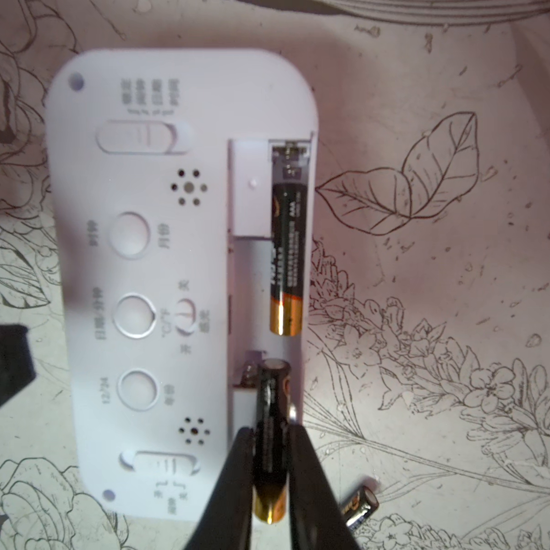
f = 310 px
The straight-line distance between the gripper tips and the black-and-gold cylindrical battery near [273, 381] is 2.2 cm.
